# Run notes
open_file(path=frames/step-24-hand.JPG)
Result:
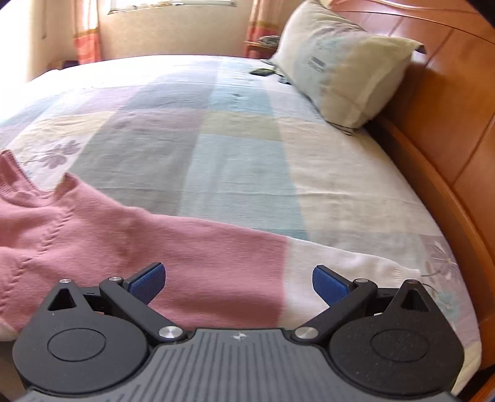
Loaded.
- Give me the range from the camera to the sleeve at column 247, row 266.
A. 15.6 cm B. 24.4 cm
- B.
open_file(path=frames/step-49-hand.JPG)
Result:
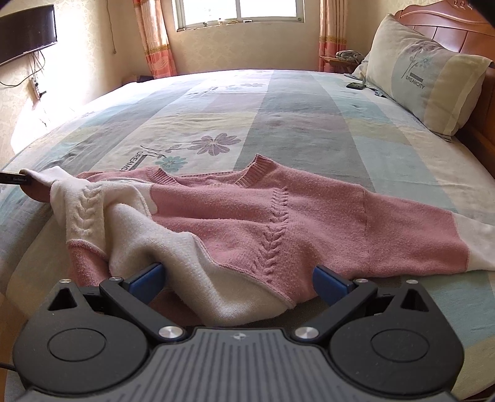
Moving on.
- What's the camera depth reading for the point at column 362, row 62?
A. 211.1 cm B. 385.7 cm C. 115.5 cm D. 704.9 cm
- C.
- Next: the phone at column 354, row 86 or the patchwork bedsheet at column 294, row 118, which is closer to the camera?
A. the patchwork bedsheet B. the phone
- A.
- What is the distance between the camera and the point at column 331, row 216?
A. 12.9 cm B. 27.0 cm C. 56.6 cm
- B.
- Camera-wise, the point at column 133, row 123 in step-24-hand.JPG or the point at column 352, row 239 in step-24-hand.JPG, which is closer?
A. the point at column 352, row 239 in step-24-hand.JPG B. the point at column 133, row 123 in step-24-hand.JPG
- A.
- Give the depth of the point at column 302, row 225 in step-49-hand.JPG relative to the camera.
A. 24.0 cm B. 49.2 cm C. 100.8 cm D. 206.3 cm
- A.
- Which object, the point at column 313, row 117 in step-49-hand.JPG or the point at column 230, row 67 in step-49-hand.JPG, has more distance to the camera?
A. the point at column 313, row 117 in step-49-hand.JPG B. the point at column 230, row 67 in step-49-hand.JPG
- B.
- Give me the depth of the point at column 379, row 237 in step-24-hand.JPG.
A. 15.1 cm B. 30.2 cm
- B.
